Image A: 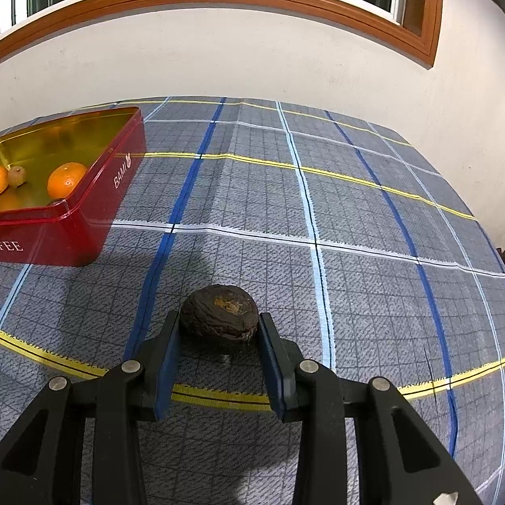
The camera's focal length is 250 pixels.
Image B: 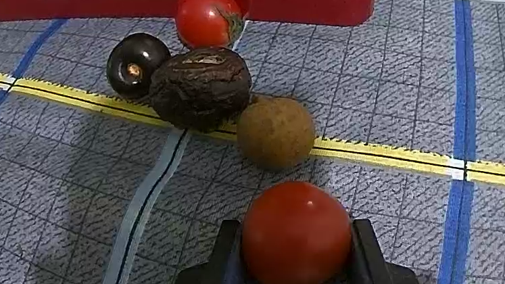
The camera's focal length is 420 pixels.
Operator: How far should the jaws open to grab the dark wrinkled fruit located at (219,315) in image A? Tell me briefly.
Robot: roughly 36 millimetres
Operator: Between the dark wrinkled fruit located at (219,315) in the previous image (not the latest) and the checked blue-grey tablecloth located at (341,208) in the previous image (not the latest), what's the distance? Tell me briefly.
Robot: Approximately 163 millimetres.
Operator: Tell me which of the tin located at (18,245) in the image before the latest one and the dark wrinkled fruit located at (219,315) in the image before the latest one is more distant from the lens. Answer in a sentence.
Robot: The farther one is the tin.
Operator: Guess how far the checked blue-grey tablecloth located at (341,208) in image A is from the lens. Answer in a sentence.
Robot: I'd say 203 millimetres.
